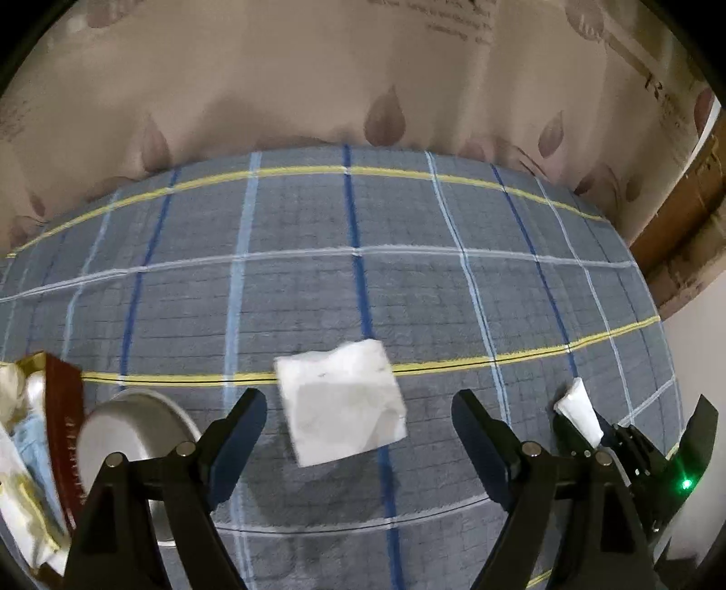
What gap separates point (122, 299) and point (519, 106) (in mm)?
510

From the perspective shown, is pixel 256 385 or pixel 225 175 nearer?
pixel 256 385

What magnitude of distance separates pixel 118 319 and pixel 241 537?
0.21 m

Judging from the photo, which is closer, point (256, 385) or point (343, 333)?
point (256, 385)

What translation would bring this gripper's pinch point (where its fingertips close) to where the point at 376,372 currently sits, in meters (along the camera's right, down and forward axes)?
(0.012, 0.002, 0.039)

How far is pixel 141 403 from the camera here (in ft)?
0.51

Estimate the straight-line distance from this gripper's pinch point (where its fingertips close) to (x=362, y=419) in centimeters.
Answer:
3.7

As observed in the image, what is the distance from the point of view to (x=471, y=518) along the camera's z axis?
0.495 feet

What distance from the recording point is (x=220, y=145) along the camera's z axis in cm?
25.8

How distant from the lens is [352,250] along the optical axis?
0.792 feet

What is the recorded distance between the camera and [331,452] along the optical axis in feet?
0.47

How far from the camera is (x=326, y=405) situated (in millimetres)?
157

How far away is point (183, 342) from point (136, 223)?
0.578ft

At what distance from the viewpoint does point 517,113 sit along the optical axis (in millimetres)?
255

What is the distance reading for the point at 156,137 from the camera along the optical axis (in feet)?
0.71

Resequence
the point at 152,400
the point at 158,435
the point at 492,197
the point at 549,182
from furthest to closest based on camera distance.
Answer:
1. the point at 549,182
2. the point at 492,197
3. the point at 152,400
4. the point at 158,435

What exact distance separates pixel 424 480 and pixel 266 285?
7.48 inches

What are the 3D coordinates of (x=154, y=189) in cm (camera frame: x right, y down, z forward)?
(-25.1, -15.3, 25.0)

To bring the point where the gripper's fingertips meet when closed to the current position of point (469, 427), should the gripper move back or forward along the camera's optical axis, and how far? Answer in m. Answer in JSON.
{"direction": "back", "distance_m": 0.041}

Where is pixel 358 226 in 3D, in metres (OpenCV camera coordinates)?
(0.000, -0.081, 0.254)

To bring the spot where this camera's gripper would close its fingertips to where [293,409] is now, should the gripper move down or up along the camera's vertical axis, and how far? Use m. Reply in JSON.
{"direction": "down", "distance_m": 0.022}

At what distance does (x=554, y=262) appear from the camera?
0.907ft

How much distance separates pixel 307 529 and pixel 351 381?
107mm

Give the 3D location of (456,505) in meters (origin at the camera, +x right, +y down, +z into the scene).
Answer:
(0.070, 0.138, 0.155)

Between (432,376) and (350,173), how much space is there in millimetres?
225

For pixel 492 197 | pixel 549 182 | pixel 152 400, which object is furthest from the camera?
pixel 549 182

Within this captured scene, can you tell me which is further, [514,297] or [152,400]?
[514,297]
